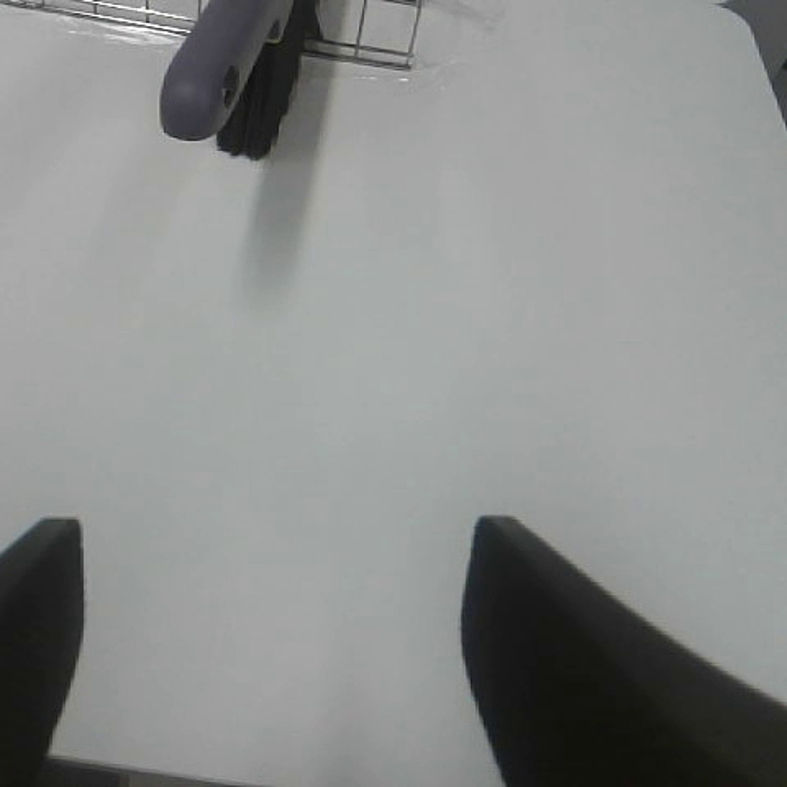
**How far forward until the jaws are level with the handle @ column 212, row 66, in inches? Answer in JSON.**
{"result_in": 10.1}

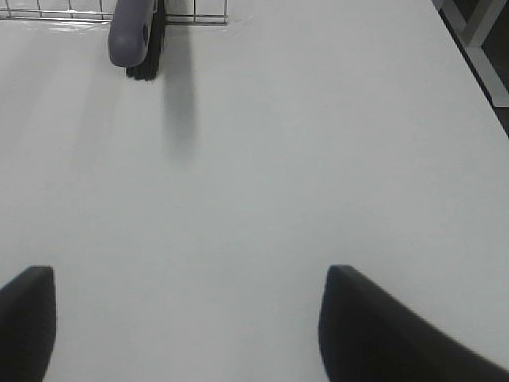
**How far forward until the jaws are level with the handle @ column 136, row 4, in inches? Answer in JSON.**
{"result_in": 12.1}

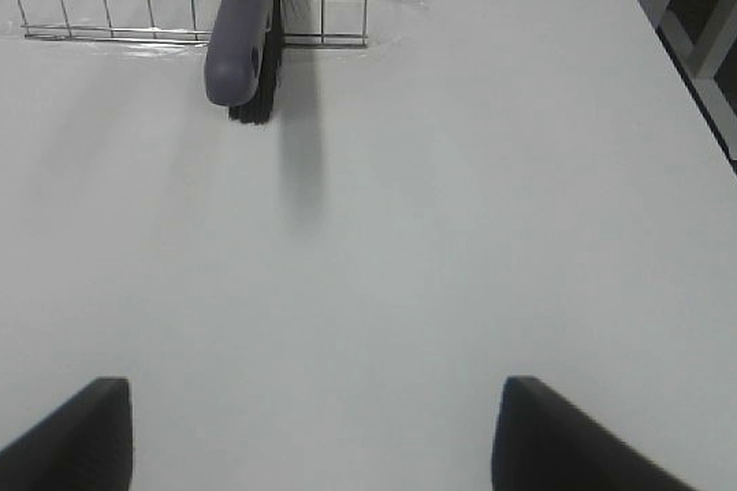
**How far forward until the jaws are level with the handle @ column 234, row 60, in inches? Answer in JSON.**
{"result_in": 10.5}

